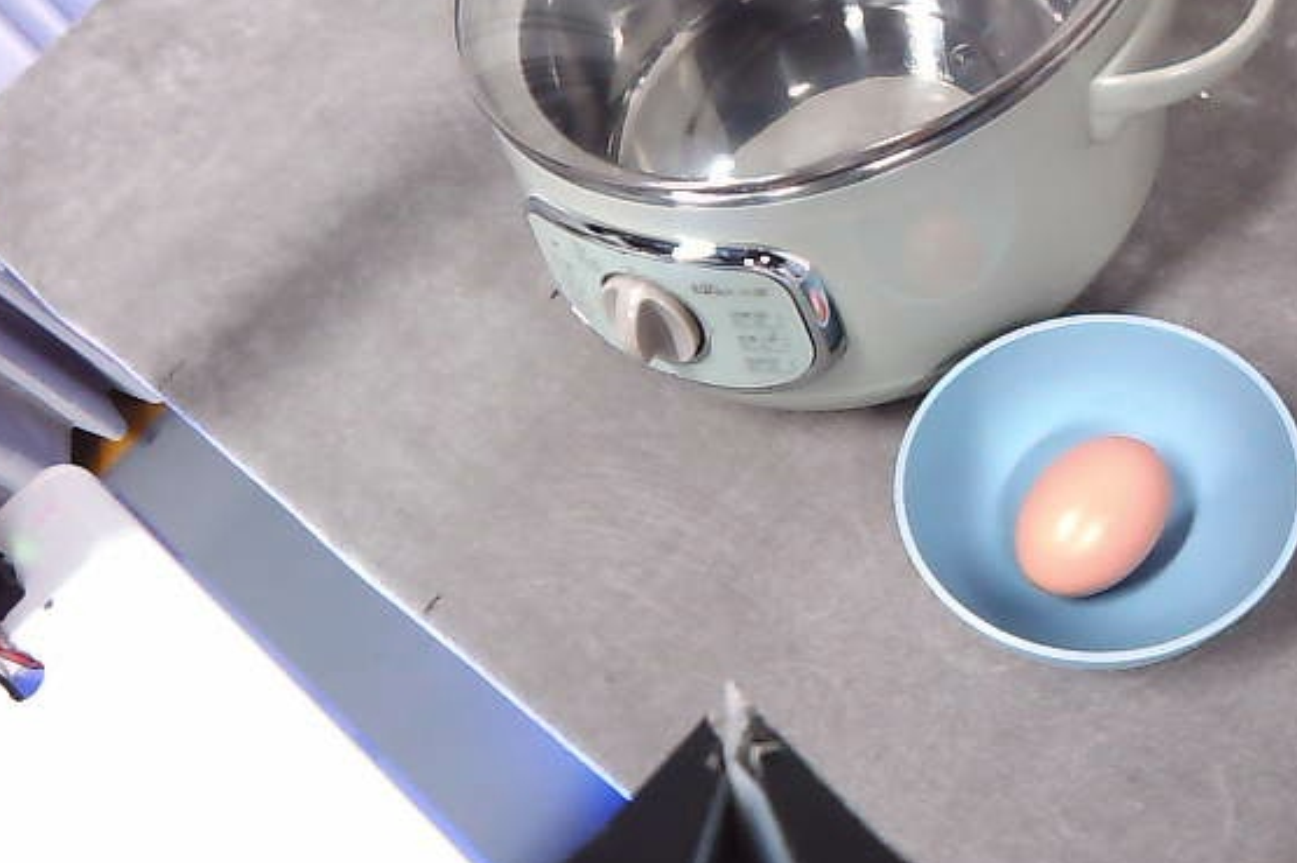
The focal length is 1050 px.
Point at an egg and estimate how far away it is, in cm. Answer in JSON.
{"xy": [1095, 514], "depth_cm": 34.0}
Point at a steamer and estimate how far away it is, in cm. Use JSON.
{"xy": [903, 241], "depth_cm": 32.6}
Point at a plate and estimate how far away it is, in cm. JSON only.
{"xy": [973, 567], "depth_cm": 36.4}
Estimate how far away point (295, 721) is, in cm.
44.1
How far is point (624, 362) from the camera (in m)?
0.470
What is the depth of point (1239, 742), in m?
0.337
